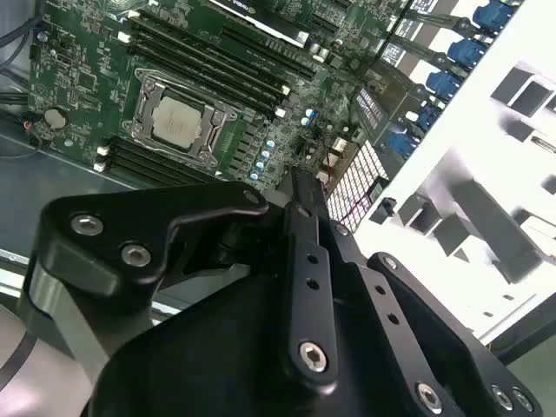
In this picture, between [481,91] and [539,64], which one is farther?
[539,64]

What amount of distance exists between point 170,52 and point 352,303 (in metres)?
0.293

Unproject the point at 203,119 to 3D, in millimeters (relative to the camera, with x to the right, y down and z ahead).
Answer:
(-71, -84, 335)

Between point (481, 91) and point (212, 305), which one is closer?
point (212, 305)

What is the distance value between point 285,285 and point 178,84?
290 mm

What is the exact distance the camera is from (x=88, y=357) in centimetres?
6.7

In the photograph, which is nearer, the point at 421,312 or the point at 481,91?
the point at 421,312

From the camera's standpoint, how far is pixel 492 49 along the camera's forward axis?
0.532ft

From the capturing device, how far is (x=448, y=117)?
181 mm

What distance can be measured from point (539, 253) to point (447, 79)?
17.4 cm

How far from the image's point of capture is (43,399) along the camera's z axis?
0.372 m

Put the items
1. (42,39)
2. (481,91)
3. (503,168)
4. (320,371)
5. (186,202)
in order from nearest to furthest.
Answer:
1. (320,371)
2. (186,202)
3. (481,91)
4. (42,39)
5. (503,168)

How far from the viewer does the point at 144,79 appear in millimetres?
320

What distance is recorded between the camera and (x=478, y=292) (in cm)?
47.8

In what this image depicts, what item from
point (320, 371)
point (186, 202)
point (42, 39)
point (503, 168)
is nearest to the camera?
point (320, 371)

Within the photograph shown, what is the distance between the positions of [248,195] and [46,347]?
425 mm

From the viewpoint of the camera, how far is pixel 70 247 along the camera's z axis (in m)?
0.068

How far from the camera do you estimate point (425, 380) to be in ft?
0.228

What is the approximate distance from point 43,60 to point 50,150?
9.4cm

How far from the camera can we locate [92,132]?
1.159ft

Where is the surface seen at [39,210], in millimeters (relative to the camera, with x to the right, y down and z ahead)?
(-278, 6, 399)

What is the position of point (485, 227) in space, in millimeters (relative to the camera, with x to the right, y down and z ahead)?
(206, 21, 337)

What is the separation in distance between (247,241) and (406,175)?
0.125 metres
